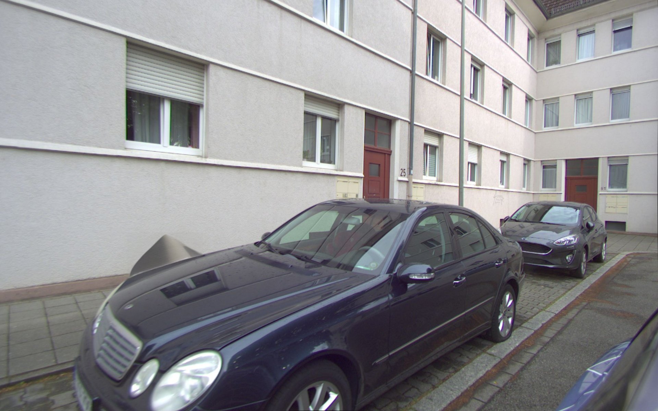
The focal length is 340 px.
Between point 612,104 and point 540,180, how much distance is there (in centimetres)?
423

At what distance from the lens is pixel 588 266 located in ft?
25.3

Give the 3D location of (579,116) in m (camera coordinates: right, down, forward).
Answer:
(12.25, -3.93, 16.36)

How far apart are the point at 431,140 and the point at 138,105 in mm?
8252

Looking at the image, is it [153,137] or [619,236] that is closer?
[153,137]

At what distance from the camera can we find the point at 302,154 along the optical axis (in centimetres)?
693

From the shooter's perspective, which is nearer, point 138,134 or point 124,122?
point 124,122

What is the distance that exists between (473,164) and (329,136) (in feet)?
23.8

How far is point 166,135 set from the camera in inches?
209

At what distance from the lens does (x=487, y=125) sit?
13.2 m

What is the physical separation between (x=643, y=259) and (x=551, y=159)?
953 centimetres

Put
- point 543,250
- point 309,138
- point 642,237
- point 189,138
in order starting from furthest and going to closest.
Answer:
point 642,237
point 309,138
point 543,250
point 189,138

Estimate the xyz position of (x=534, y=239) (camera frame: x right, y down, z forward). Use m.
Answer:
(4.15, 0.73, 6.74)

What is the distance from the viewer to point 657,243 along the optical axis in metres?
11.8

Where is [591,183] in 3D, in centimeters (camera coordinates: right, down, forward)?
(1251, -82, 1595)

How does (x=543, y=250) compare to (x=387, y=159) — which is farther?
(x=387, y=159)

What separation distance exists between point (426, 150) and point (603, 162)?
1046cm

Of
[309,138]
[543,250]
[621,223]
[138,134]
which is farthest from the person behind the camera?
[621,223]

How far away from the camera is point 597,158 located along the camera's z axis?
1759cm

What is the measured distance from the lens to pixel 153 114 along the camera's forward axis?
18.3 feet

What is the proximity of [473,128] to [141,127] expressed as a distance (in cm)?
1090

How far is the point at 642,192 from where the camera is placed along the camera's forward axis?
47.7ft

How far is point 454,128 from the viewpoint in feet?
37.2
